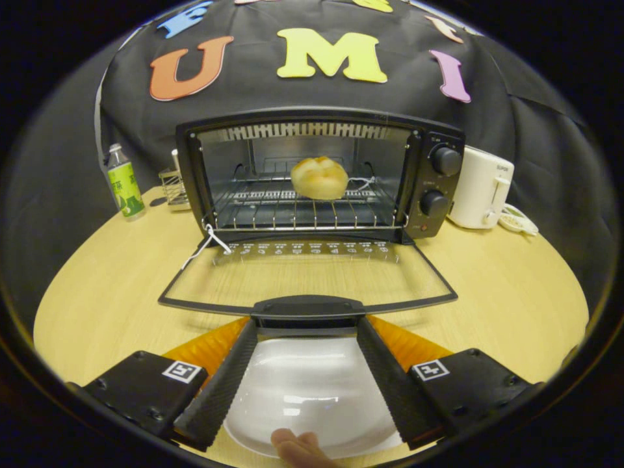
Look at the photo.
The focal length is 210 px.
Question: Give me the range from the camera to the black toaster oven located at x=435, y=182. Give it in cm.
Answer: 21.1 centimetres

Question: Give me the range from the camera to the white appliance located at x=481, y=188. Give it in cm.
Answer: 26.1 centimetres

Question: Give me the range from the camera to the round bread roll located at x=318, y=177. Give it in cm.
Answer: 21.8 centimetres

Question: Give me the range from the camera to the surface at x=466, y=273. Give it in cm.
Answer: 23.1 centimetres

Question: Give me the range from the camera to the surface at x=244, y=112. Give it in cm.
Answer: 16.6 centimetres

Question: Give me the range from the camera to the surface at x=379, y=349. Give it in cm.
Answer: 9.5 centimetres

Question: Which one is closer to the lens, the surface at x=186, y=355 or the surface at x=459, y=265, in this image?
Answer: the surface at x=186, y=355

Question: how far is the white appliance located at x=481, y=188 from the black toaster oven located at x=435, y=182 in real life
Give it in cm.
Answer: 14.8 centimetres

